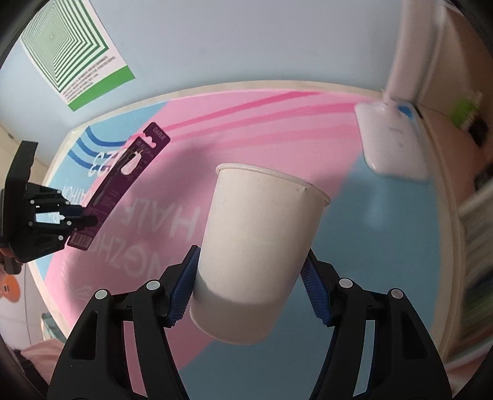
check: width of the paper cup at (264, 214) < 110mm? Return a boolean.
true
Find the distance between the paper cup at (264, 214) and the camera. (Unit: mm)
78mm
